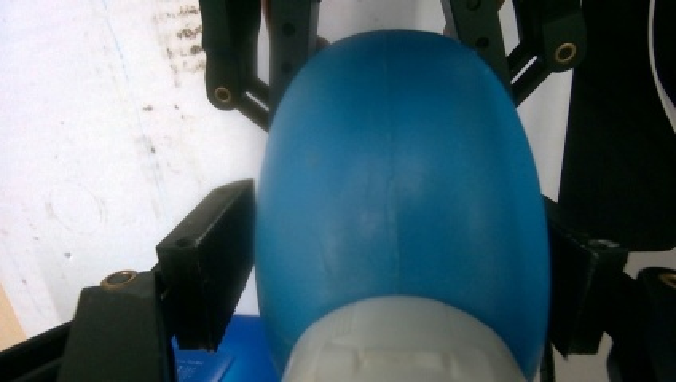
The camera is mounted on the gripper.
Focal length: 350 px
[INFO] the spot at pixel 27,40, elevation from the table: 0.0 inches
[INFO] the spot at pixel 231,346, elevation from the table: 1.6 inches
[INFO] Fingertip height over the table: 5.2 inches
